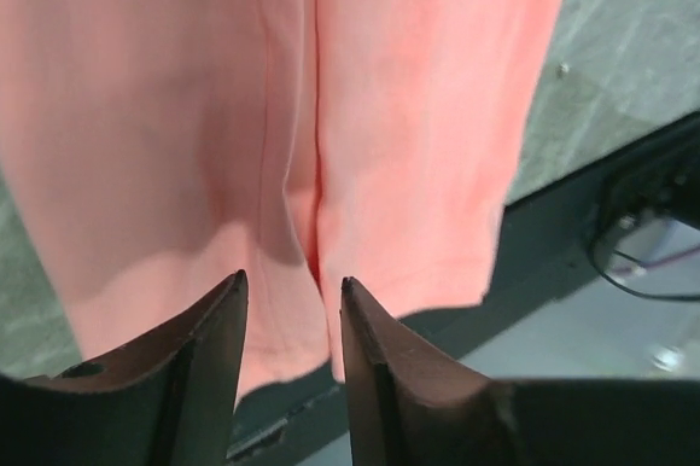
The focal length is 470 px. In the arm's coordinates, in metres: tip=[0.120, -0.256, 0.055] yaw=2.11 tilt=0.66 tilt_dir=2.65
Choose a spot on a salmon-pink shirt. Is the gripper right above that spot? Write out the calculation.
Salmon-pink shirt: at (400, 118)
Going straight down, the gripper lands at: (232, 223)
Offset right in the image ≈ 0.077 m
Offset up in the image ≈ 0.029 m
Image right, in the arm's axes = (cos(yaw), sin(yaw)) = (cos(2.11), sin(2.11)) = (-0.513, 0.858)
Image up, in the arm's axes = (-sin(yaw), cos(yaw)) = (-0.858, -0.513)
Move = offset right × image right + offset up × image up = 0.077 × (-0.513, 0.858) + 0.029 × (-0.858, -0.513) = (-0.064, 0.051) m
New position = tip + move = (0.120, -0.256) + (-0.064, 0.051) = (0.056, -0.205) m
Distance to move = √((-0.064)² + 0.051²) = 0.082 m
Lined up (within 0.02 m)? 0.082 ≥ 0.02, so no
